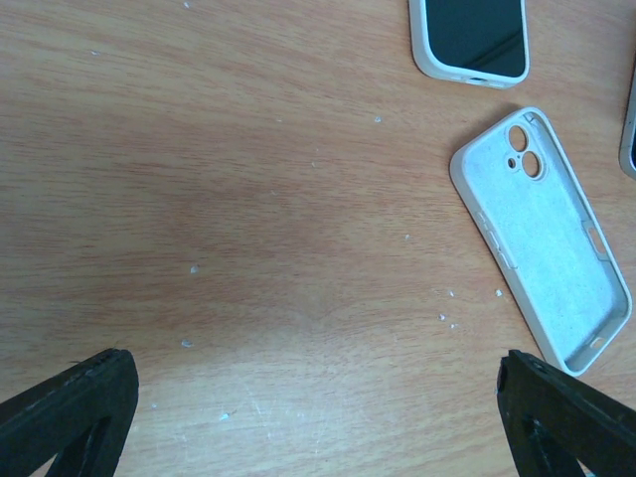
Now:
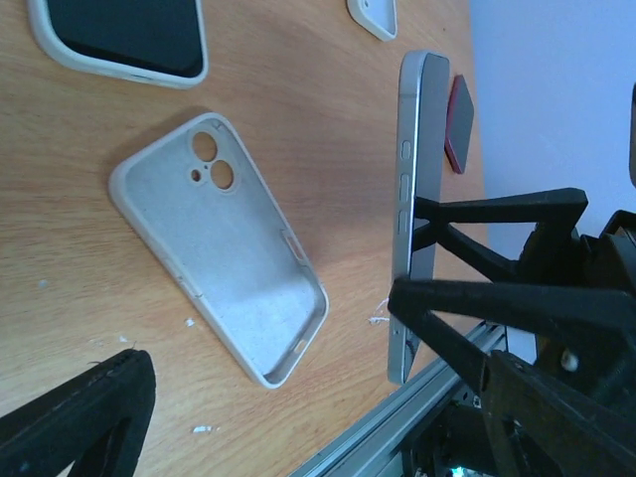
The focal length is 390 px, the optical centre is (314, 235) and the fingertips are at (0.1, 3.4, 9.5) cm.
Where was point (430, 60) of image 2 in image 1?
out of view
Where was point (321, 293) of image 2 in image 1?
[623, 294]
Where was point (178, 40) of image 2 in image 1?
[507, 46]
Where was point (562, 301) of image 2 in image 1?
out of view
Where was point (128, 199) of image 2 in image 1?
[466, 177]
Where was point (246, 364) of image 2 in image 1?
[548, 343]
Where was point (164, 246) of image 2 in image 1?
[490, 219]
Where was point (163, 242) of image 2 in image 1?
[489, 216]
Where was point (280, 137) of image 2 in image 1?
[580, 131]
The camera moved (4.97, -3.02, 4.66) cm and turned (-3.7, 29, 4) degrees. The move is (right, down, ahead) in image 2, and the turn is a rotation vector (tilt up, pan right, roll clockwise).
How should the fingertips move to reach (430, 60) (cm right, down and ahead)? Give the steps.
Match in image 1: out of view, so can't triangulate
Estimated depth ≈ 15.1 cm
Right of the camera = (x − centre x) × depth / focal length = (430 − 314) × 15.1 / 390 = 4.5 cm
Down from the camera = (y − centre y) × depth / focal length = (60 − 235) × 15.1 / 390 = -6.8 cm
From the fingertips = (right, down, depth) − fingertips = (4.5, -6.8, 15.1) − (0.1, 3.4, 9.5) = (4.4, -10.2, 5.6) cm
Would the fingertips close on that exact spot? no
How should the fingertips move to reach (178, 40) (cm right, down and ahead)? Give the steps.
Match in image 1: (507, 46)
Lens distortion: small
With the camera's turn undone = (507, 46) rotated by (3.7, -29, -4) degrees = (285, 29)
Parallax in x = 285 − 178 = 107 px
Pixels from centre = 285 − 314 = -29 px
Depth = (focal length × move right − pixels from centre × move ahead) / parallax = (390 × 4.97 − (-29) × 4.66) / 107 = (1938.3 − (-135.14)) / 107 = 2073.44 / 107 = 19.4 cm
Right of the camera ≈ -6.9 cm
Down from the camera ≈ -9.8 cm
From the fingertips = (right, down, depth) − fingertips = (-6.9, -9.8, 19.4) − (0.1, 3.4, 9.5) = (-7.0, -13.2, 9.9) cm
Would the fingertips close on that exact spot? no
